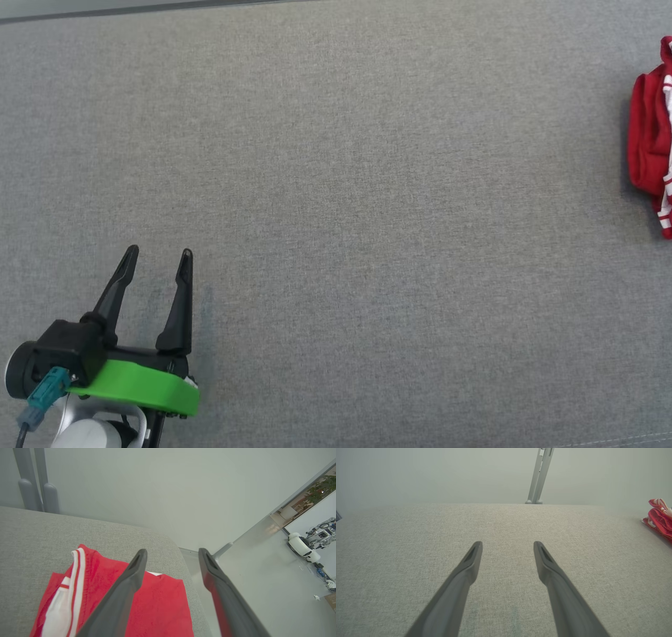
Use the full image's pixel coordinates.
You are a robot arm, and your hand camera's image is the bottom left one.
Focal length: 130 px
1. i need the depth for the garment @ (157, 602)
19.3 centimeters
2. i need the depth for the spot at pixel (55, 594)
12.8 centimeters
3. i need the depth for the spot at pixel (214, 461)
51.1 centimeters
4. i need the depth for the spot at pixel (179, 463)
48.9 centimeters
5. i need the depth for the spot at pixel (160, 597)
19.9 centimeters
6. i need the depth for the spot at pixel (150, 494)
56.1 centimeters
